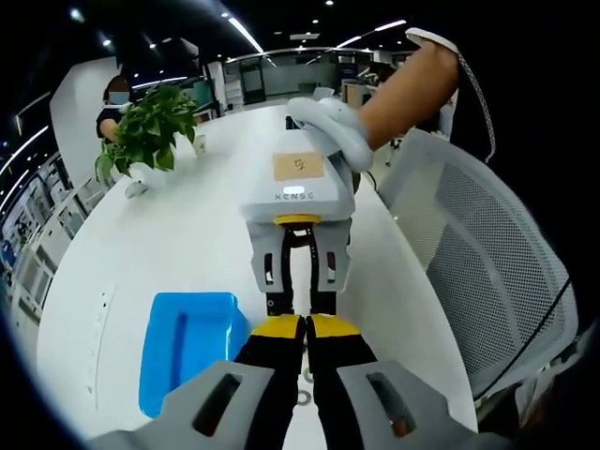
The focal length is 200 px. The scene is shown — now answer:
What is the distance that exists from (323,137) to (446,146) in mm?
291

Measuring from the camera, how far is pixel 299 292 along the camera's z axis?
0.25 meters

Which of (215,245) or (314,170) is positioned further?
(215,245)

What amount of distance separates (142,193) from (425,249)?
0.86 meters

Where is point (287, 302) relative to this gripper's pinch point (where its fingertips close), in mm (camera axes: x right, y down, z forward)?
(-18, 7, 46)

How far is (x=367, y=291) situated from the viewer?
241 mm

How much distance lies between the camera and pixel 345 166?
0.379 ft

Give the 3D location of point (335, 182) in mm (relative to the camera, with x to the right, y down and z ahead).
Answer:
(15, -22, 96)

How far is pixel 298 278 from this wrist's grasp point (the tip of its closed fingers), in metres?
0.15

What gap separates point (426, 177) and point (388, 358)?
303mm

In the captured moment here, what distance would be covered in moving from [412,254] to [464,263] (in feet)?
0.32

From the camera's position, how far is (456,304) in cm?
23.0

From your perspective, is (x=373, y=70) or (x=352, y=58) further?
(x=352, y=58)

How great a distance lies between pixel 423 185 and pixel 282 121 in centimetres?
86.5

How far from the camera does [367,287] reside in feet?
0.81

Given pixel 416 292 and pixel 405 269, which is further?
pixel 405 269

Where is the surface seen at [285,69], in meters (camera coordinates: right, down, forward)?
(-0.604, -5.072, 4.954)

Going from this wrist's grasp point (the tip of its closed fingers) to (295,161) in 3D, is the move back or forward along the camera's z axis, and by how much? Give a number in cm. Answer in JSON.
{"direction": "back", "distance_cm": 1.9}

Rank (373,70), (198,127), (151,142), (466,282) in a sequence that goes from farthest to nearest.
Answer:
(373,70)
(198,127)
(151,142)
(466,282)

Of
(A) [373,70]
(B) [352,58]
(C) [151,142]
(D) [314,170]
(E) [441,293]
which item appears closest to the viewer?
(D) [314,170]

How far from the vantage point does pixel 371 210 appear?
0.36m

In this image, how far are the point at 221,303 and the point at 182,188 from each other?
1.472 ft

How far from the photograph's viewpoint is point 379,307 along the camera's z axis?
0.726ft

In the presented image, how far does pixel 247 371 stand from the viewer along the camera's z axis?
0.05 meters

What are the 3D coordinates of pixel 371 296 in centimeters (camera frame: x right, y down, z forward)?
(8.7, 9.2, 23.4)

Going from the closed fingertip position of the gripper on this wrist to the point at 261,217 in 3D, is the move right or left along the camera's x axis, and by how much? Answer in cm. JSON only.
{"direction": "left", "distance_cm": 2.6}

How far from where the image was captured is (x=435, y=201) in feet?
0.97
